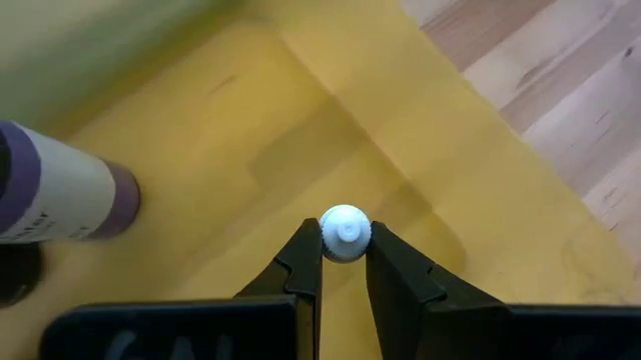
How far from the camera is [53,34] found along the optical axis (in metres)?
0.117

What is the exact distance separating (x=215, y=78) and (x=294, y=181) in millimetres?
64

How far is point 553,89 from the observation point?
0.170 m

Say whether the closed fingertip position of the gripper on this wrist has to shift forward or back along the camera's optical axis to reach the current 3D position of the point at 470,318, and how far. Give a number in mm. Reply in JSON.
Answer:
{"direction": "back", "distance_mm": 68}

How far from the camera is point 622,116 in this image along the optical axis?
0.171 m

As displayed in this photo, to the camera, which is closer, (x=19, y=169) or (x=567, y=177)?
(x=19, y=169)

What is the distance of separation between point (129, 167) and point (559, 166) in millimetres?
210

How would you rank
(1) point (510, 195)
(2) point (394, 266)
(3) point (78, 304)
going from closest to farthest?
(2) point (394, 266), (3) point (78, 304), (1) point (510, 195)

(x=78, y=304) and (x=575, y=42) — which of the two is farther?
(x=575, y=42)

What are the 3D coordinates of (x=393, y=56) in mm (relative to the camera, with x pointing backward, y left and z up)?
(-166, -36, 65)

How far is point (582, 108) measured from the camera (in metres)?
0.170

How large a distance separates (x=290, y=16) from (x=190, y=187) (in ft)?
0.325

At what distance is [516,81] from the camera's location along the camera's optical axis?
169 mm

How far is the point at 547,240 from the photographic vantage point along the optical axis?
0.513 ft

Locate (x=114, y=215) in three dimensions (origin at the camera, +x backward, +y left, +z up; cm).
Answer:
(-12.6, 8.1, -1.3)

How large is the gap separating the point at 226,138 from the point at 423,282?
11.7cm

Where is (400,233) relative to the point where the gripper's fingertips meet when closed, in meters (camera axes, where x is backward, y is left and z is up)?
(-0.043, -0.026, -0.005)

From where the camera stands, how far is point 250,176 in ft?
0.496

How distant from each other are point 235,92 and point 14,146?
0.091 m

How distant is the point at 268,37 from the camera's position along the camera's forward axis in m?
0.163

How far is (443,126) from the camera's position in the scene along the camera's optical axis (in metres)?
0.162

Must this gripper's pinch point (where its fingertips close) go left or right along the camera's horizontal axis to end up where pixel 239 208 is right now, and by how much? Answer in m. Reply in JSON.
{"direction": "left", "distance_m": 0.048}

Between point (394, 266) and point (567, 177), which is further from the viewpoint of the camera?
point (567, 177)

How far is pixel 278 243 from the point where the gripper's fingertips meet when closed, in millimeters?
49

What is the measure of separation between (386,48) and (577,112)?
107mm

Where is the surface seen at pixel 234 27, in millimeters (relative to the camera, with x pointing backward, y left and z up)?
(-162, 44, 78)

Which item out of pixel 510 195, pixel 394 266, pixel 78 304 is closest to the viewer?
pixel 394 266
